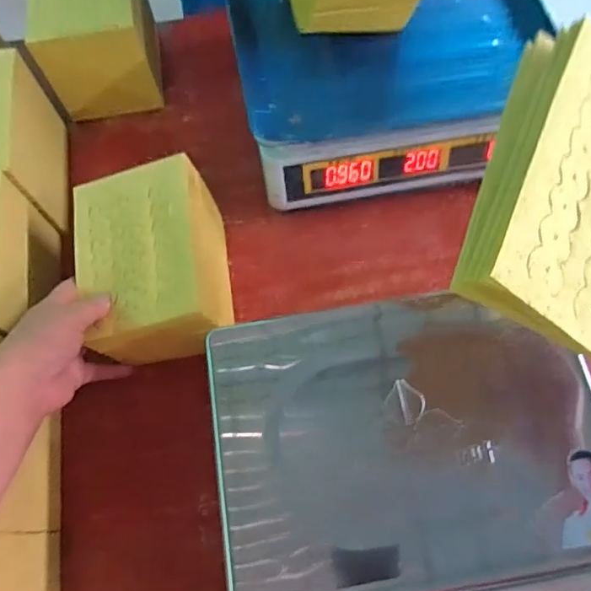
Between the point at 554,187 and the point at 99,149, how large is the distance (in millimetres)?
580

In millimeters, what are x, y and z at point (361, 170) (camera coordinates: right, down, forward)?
(72, -127, 549)

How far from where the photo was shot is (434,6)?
0.59 metres

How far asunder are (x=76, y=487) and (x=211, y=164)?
0.39 m

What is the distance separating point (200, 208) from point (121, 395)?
0.20 m

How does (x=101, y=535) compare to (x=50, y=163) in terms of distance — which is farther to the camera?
(x=50, y=163)

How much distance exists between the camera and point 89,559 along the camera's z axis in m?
0.43

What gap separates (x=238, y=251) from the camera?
0.57 m

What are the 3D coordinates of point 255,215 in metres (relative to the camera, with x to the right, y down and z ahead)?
(-0.044, -0.086, 0.589)

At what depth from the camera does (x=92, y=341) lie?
43.1cm

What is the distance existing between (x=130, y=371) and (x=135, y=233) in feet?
0.45

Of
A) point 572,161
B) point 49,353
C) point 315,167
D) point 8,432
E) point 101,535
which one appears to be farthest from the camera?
point 315,167

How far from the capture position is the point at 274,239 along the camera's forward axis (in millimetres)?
576

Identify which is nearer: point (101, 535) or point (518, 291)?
point (518, 291)

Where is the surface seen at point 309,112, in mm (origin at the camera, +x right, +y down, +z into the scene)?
(16, -178, 534)

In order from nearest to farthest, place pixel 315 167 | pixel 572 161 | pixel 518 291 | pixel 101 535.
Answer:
1. pixel 518 291
2. pixel 572 161
3. pixel 101 535
4. pixel 315 167

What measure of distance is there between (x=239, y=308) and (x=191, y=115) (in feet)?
0.94

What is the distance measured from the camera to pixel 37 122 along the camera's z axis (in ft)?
1.94

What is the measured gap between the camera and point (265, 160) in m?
0.54

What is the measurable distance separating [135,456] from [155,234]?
0.700 feet

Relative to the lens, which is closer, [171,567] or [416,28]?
[171,567]

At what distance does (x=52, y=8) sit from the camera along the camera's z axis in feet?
2.00

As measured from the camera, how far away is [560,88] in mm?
241
